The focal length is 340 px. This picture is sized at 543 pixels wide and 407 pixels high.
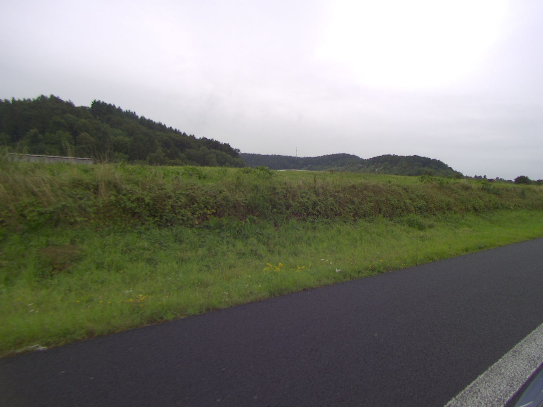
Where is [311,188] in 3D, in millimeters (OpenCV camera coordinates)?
(1696, -625, 14147)

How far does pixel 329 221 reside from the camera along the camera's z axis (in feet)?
41.5

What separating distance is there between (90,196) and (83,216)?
59 centimetres

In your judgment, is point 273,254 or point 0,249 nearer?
point 0,249

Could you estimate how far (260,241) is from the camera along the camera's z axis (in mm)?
9778

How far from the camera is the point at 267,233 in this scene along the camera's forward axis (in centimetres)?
1006

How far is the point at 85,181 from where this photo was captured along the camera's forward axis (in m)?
8.78

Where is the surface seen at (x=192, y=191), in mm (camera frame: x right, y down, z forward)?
(-2372, -366, 10318)

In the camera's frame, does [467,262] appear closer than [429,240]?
Yes

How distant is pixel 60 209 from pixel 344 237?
8.28 meters

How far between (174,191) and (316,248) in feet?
14.5

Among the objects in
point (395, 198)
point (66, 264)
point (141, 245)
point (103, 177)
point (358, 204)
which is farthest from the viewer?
point (395, 198)

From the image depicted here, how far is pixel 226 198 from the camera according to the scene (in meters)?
10.6

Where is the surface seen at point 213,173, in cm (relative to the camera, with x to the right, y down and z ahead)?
(-258, -127, 1518)

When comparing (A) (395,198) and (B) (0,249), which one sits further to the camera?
(A) (395,198)

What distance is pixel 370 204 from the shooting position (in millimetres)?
15089

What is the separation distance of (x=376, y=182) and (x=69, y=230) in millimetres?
16703

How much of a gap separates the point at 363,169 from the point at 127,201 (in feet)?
67.8

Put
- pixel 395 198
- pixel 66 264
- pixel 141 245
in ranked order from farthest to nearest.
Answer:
pixel 395 198, pixel 141 245, pixel 66 264

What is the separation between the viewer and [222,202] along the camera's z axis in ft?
34.1

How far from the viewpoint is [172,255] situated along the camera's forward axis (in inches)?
302

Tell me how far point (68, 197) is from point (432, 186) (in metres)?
21.0

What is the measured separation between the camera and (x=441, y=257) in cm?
931
